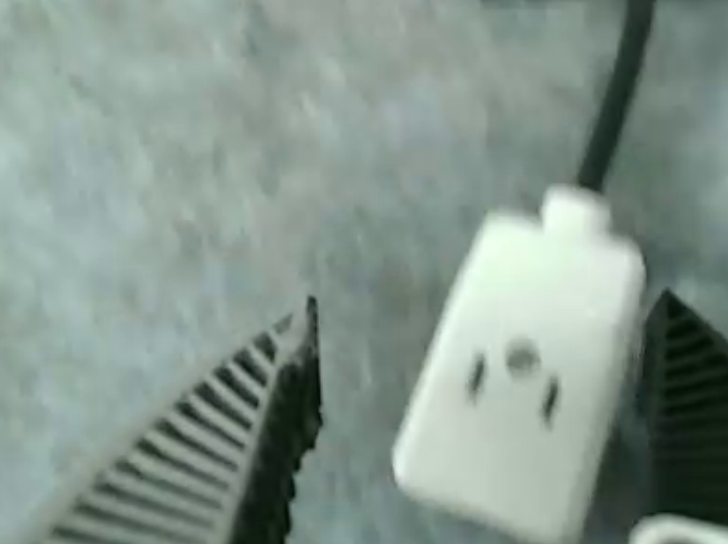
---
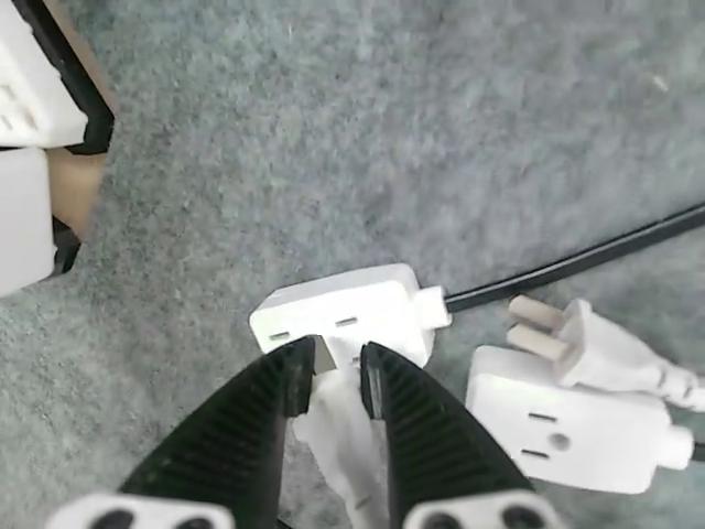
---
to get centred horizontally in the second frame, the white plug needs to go left.
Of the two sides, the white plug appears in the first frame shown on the right.
